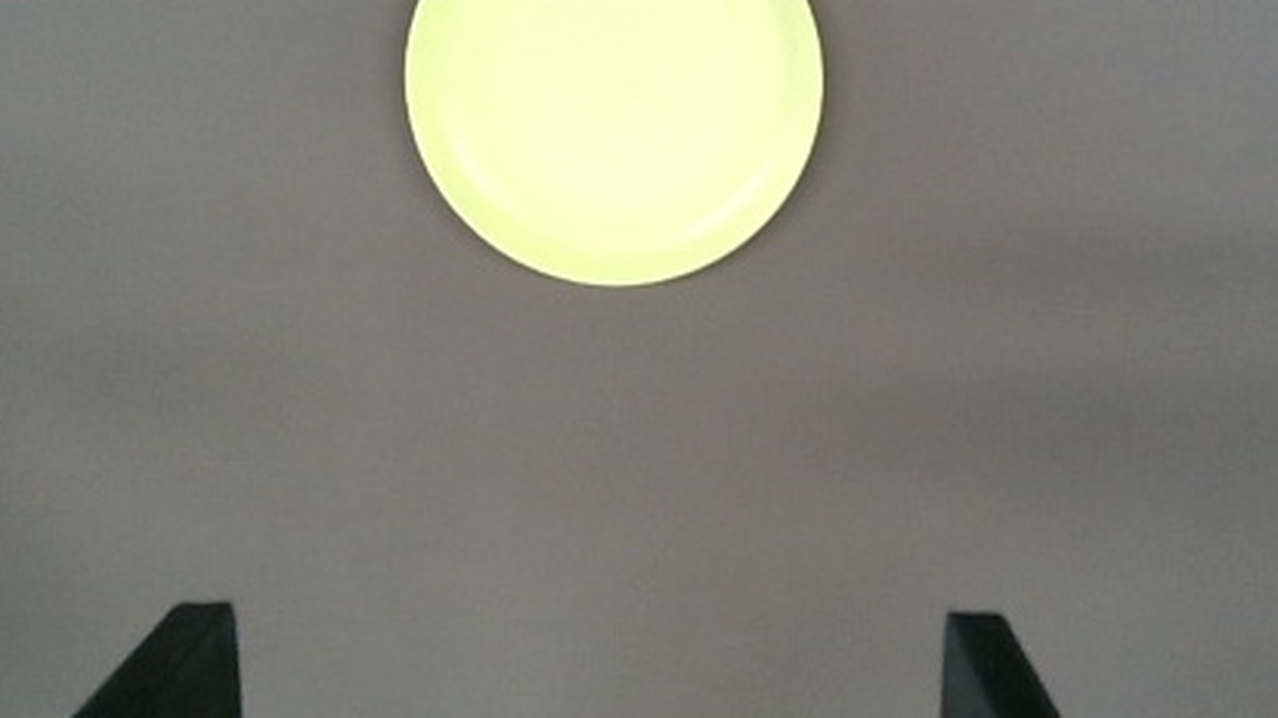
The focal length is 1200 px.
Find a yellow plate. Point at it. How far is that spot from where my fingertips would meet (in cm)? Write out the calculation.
Where the fingertips would meet: pixel (603, 642), depth ≈ 16.4 cm
Yellow plate: pixel (614, 78), depth ≈ 54.7 cm
Ahead = object depth - fingertip depth = 54.7 - 16.4 = 38.3 cm
Right of the fingertips ≈ -2.0 cm
Down from the fingertips ≈ -11.8 cm
Total distance = √(ahead² + right² + down²) = √(38.3² + (-2.0)² + (-11.8)²) = 40.1 cm
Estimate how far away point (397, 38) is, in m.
0.547
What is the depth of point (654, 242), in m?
0.562
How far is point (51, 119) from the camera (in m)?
0.555
